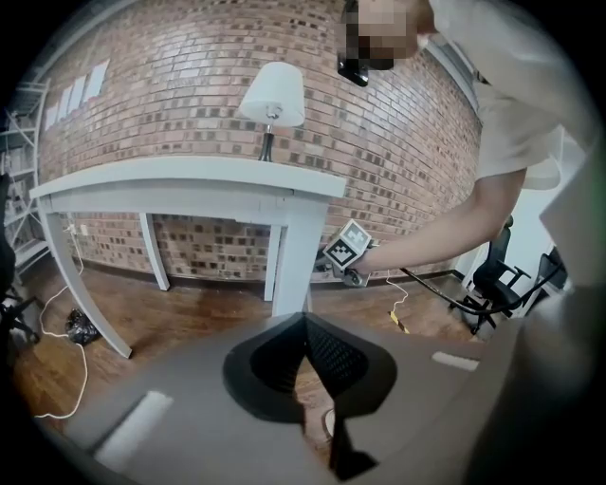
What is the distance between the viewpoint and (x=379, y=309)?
102.0cm

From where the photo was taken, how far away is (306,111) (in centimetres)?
57.9

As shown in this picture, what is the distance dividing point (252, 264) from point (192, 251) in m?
0.379

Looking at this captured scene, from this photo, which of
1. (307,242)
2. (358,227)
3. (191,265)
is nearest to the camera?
(307,242)

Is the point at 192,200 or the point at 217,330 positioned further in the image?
the point at 217,330

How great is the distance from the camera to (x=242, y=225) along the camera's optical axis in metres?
0.755

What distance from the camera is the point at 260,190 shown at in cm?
16.8

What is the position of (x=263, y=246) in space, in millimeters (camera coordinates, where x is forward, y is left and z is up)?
(836, 238, -23)

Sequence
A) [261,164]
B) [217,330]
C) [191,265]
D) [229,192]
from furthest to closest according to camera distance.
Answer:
[191,265] → [217,330] → [229,192] → [261,164]

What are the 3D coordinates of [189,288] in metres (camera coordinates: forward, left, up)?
(0.814, 0.788, -0.315)

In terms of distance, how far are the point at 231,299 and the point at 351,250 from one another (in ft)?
2.852

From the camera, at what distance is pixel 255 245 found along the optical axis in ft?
2.701

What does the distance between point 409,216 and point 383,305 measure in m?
0.775

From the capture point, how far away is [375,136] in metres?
0.700

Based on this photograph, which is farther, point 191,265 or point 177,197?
point 191,265

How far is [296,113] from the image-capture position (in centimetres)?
35.3

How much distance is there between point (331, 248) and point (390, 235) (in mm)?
979

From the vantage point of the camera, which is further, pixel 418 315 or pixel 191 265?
pixel 418 315

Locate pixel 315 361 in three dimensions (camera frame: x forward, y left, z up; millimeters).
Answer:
(86, -9, -86)

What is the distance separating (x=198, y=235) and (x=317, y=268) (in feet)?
2.342

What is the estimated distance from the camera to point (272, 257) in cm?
78.0

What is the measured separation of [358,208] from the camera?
0.883 metres
